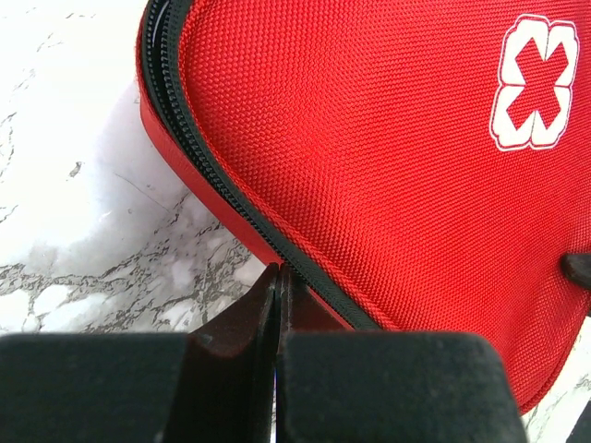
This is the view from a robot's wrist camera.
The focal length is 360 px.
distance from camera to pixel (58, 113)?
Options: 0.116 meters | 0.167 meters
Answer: 0.167 meters
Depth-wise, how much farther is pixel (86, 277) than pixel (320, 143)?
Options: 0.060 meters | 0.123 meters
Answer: 0.060 meters
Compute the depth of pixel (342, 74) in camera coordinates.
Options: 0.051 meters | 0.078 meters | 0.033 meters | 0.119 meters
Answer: 0.119 meters
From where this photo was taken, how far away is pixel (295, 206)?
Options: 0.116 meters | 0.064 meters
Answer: 0.116 meters
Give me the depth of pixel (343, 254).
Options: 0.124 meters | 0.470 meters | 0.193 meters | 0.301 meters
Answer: 0.124 meters
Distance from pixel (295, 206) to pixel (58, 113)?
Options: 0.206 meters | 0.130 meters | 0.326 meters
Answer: 0.130 meters
